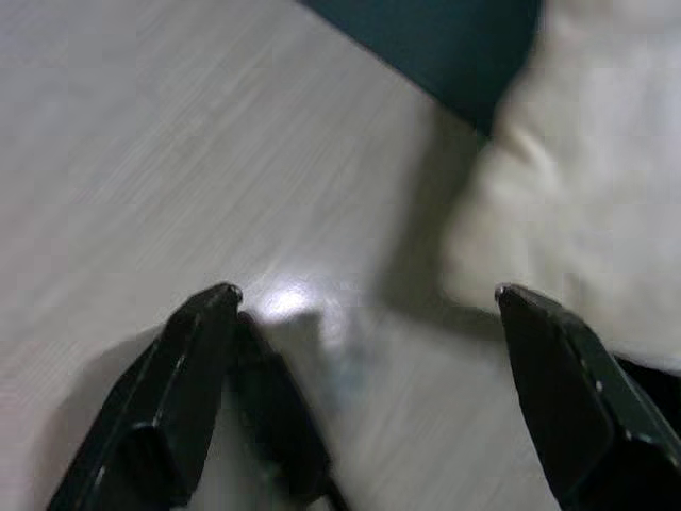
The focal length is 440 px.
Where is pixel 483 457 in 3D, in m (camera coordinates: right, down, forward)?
(0.133, 0.196, 0.409)

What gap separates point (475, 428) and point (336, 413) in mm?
134

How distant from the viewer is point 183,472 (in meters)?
0.074

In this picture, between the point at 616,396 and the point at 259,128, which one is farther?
the point at 259,128

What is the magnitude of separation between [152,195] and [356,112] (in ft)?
0.726

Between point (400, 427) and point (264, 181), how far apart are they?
27.2 centimetres

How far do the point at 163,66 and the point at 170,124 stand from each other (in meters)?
0.063

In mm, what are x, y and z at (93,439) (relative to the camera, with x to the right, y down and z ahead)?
(-38, 28, 64)

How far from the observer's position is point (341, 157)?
440 millimetres

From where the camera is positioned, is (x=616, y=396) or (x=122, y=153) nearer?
(x=616, y=396)

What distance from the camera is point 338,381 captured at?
0.408m

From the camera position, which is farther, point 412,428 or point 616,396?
point 412,428

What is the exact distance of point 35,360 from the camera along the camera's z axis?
0.389 m

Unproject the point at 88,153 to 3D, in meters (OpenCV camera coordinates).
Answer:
(-0.248, -0.096, 0.417)

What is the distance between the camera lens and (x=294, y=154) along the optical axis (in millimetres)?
436

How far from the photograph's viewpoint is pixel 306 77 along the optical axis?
45.0 centimetres

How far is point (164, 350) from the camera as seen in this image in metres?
0.077

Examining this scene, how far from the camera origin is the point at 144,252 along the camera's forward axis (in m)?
0.411

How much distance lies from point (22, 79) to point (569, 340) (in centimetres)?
53.0

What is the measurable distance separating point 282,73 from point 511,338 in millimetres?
415

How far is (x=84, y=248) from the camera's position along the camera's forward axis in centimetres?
40.5
